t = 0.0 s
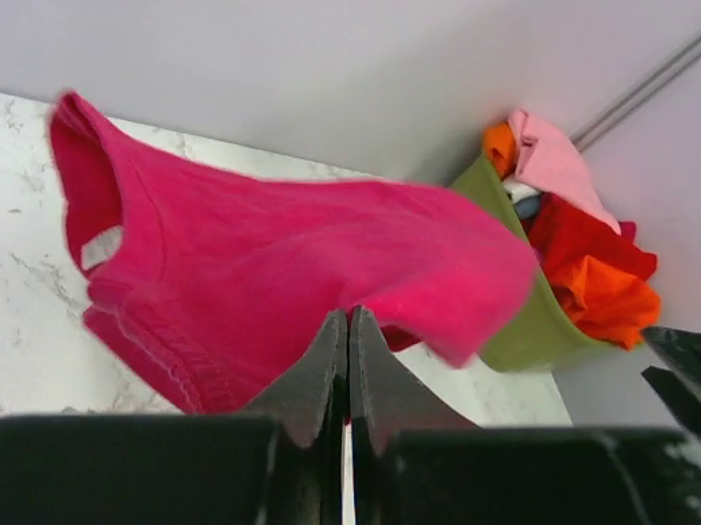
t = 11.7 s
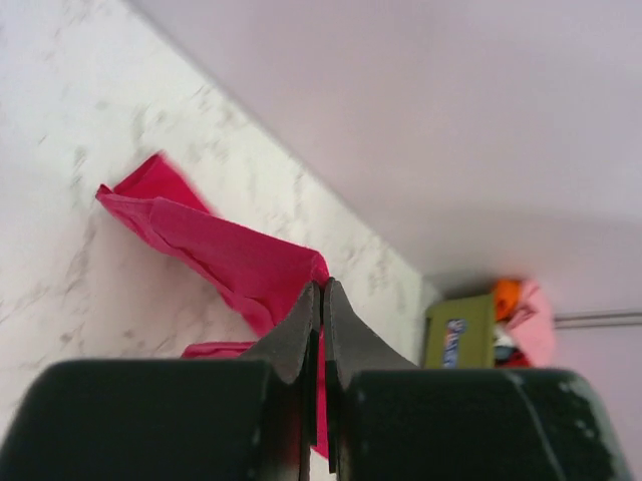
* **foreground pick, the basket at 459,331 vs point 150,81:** point 150,81
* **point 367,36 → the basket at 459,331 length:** 598 millimeters
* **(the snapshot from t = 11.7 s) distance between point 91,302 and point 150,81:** 310 millimeters
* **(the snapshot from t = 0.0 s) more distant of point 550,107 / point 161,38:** point 550,107
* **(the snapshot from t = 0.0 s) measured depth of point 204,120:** 751 millimeters
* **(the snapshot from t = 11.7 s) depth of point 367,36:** 497 millimeters
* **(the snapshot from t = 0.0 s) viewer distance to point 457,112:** 855 millimeters
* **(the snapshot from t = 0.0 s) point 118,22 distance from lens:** 594 millimeters
